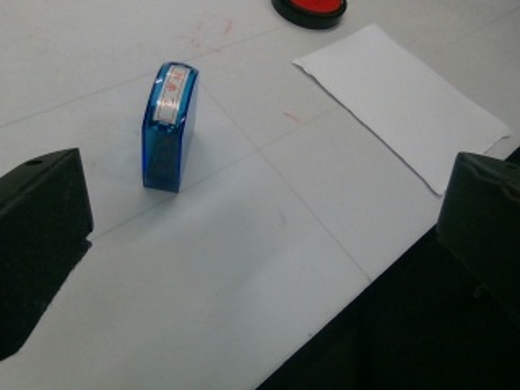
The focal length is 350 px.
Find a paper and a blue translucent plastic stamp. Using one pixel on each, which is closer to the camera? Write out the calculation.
Paper: pixel (431, 124), depth ≈ 27.7 cm
Blue translucent plastic stamp: pixel (169, 114), depth ≈ 16.3 cm
Comparison: 16.3 < 27.7
Closer: blue translucent plastic stamp
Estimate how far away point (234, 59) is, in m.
0.272
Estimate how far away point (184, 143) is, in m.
0.180
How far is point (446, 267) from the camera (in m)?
0.232
